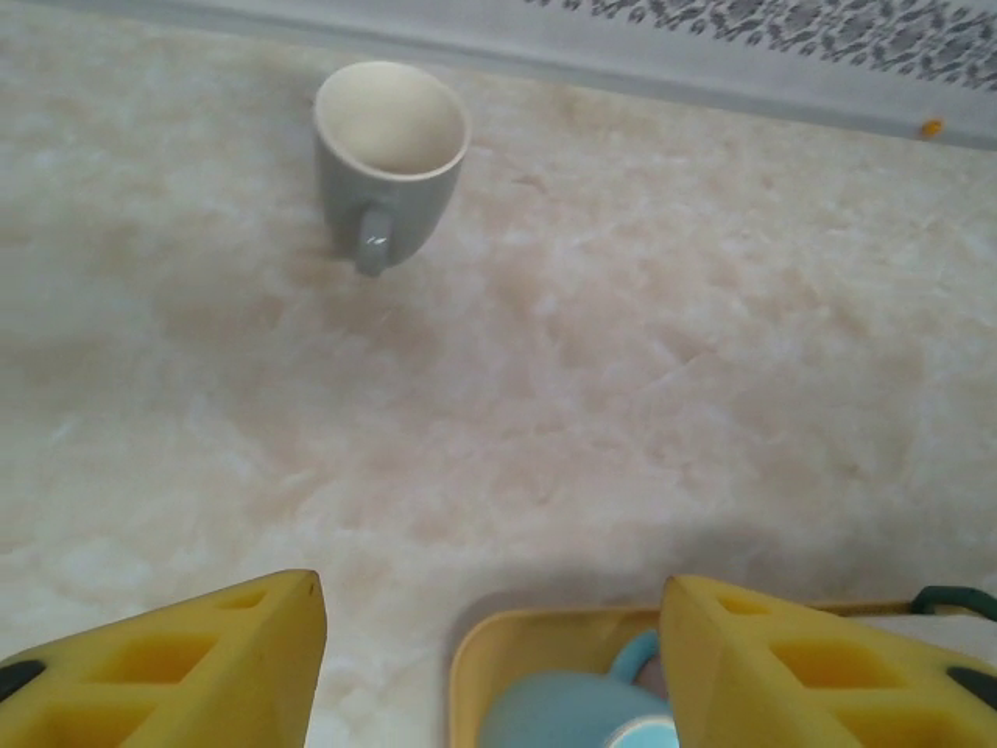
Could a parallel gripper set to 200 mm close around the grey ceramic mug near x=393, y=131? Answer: Yes.
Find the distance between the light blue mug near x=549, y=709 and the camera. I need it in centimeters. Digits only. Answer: 25.1
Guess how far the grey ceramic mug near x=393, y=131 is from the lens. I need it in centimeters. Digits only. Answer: 34.6
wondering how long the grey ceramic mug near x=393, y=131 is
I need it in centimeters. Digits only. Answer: 11.3
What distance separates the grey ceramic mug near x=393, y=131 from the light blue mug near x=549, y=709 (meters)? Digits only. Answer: 0.303
